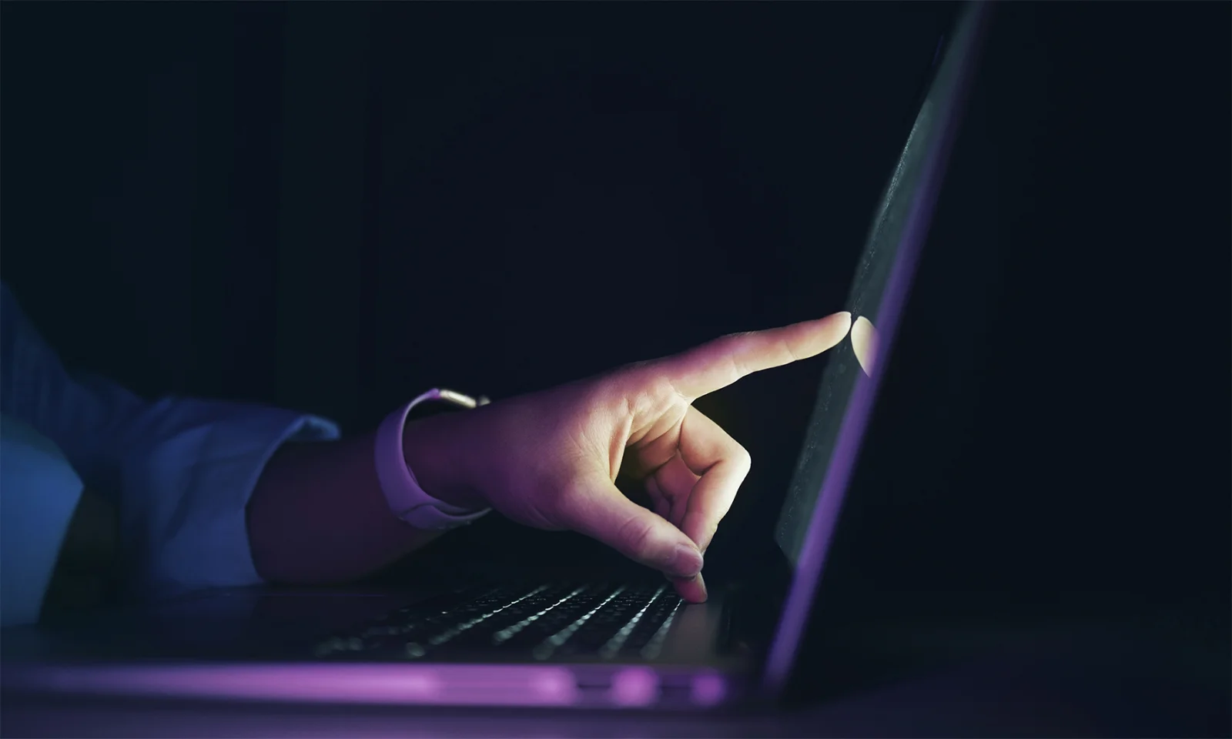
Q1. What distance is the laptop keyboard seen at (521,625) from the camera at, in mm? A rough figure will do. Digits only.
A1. 332

